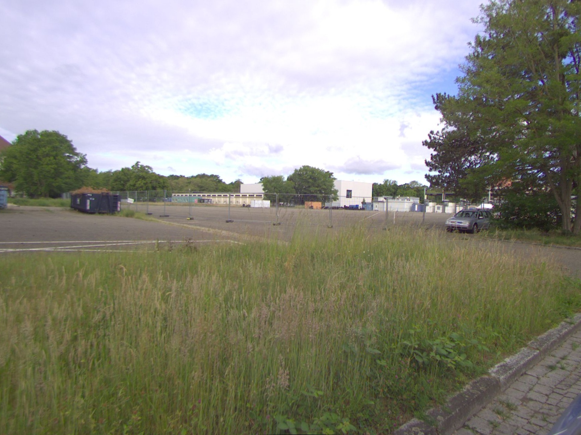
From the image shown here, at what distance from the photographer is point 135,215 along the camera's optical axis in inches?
1038

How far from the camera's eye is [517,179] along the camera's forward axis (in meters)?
22.3

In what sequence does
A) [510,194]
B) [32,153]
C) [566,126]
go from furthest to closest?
[32,153] > [510,194] > [566,126]

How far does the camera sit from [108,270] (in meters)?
4.34

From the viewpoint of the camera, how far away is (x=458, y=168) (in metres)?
28.4

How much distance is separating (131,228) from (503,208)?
62.6 ft

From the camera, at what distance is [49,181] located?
64.4 m

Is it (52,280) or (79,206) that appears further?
(79,206)

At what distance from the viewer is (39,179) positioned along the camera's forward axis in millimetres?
63640

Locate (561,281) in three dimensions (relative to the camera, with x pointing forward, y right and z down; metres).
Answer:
(5.85, 4.52, 1.02)

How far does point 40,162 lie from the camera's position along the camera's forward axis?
64142 millimetres

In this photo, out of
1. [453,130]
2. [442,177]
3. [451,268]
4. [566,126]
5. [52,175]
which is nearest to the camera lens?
[451,268]

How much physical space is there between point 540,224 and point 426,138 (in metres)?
10.7

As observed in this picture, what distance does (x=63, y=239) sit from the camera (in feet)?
33.8

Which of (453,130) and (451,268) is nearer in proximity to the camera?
(451,268)

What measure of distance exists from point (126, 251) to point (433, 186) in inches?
977

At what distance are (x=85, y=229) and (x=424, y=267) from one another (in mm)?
12822

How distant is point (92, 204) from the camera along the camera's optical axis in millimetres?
28107

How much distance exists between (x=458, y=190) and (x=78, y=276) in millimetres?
26512

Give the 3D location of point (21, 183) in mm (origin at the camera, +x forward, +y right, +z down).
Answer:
(65353, -47346, -5843)

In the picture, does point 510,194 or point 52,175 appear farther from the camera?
point 52,175

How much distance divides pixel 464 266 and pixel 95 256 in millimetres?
5709

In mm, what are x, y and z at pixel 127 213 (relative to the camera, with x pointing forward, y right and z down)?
(27420, -12171, -284)
